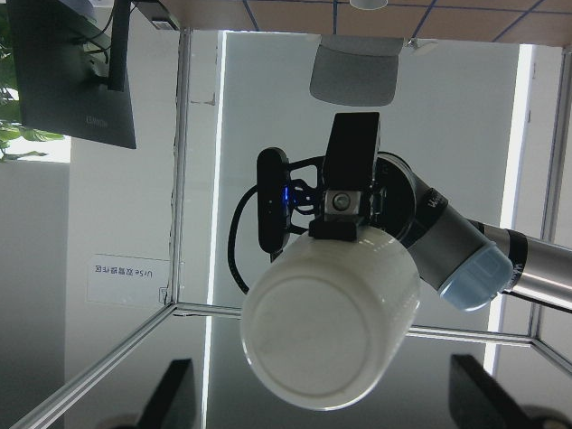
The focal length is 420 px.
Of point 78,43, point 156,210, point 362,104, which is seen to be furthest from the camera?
point 156,210

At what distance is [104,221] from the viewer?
2.507 metres

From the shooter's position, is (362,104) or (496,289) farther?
(362,104)

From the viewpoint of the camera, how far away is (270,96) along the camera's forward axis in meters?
2.354

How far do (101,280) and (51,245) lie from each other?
383 millimetres

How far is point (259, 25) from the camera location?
49.33 inches

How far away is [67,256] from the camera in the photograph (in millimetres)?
2556

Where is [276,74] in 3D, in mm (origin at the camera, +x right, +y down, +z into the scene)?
(-55, -785, 2338)

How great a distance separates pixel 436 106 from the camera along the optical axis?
7.508ft

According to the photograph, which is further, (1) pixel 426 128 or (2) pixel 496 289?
(1) pixel 426 128

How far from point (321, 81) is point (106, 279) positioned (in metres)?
1.710

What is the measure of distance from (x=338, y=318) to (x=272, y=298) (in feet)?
0.082

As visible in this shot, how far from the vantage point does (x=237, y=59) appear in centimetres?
235.4

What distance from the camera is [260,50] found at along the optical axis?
2333 mm

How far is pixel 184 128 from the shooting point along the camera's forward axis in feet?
4.277

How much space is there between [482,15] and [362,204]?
110.9cm

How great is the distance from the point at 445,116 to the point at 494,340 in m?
1.419

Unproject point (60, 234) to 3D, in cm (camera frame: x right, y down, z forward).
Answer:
(-137.0, 12.1, 255.0)

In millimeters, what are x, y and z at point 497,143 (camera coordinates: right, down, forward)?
(1163, -393, 2277)

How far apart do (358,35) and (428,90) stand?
1158 mm

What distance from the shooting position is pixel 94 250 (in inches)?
99.64

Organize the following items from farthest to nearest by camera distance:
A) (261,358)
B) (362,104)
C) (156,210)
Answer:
(156,210)
(362,104)
(261,358)

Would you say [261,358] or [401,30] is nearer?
[261,358]
